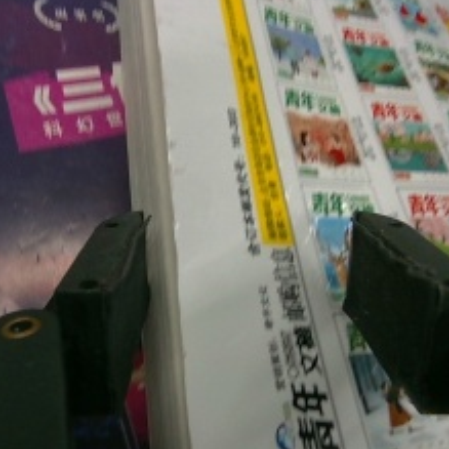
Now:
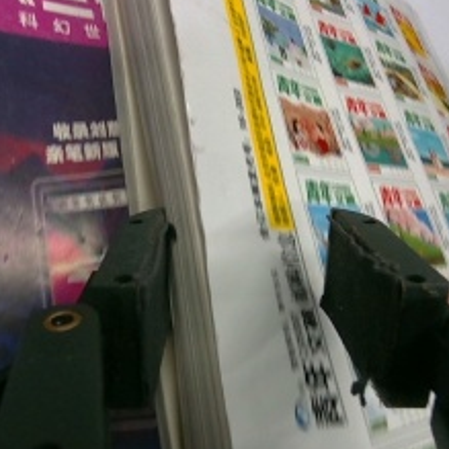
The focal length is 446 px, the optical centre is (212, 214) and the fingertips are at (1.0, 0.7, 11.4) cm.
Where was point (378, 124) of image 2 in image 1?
[411, 127]
